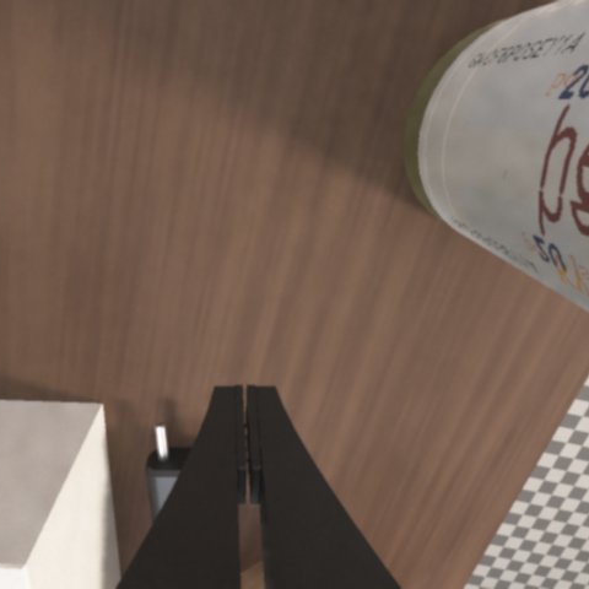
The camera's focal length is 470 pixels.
<question>In order to align with point (22,168), should the arm translate left or right? Tell me briefly.</question>
<answer>Left!</answer>
<question>Where's point (12,322) relative to the claw, left or right? Answer in a sentence.</question>
<answer>Pretty sure it's left.</answer>
<question>To get my fingers lined up with point (55,416), which way and how far do I move sideways? Tell me briefly.</question>
<answer>74 millimeters to the left, roughly.</answer>
<question>Tell me whether the jaws would still fall short of point (55,416) once pushed 80 millimeters along their axis.</question>
<answer>no</answer>
<question>What is the distance between the camera and point (12,322)? Tell me briefly.</question>
<answer>189 millimeters or so.</answer>
<question>how far till the fingertips are even with point (22,168)
Tell me briefly.</question>
<answer>Still 68 millimeters.</answer>
